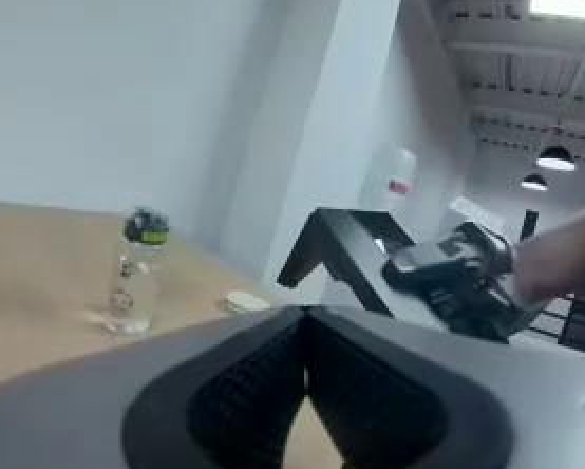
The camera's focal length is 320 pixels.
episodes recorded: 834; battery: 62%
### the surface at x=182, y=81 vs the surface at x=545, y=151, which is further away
the surface at x=545, y=151

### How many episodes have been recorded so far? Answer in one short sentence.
So far, 834 episodes have been recorded.

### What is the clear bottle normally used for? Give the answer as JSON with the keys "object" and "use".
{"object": "clear bottle", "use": "holding water or another drink"}

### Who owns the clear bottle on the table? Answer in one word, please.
Unknown

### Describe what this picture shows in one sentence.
A view past a dark gripper shows a clear bottle on a light wooden table, with a black device, a blurry finger and hanging lamps off to the right.

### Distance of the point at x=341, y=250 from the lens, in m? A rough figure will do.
around 0.3 m

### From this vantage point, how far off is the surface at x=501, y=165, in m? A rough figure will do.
around 4.2 m

